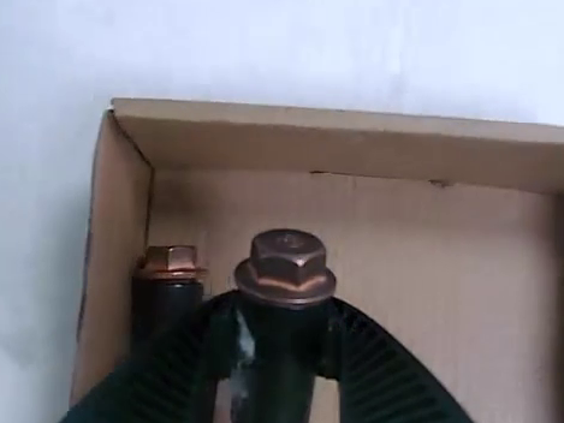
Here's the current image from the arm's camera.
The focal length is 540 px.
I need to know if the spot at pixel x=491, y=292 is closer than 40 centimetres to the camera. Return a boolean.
True
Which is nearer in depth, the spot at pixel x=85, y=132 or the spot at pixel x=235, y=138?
The spot at pixel x=235, y=138
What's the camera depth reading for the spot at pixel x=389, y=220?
18 centimetres
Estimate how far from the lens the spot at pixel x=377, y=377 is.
10 centimetres
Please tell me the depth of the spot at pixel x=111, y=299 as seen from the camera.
14 centimetres
